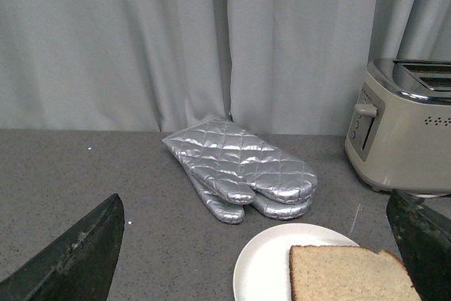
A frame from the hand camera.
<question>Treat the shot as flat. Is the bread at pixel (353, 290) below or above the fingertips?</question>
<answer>In the shot, the bread at pixel (353, 290) is below the fingertips.</answer>
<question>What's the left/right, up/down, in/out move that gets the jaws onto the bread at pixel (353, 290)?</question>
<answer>142 millimetres right, 262 millimetres down and 150 millimetres forward to reach the bread at pixel (353, 290).</answer>
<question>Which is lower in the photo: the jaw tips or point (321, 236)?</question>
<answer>In the photo, point (321, 236) appears lower than the jaw tips.</answer>
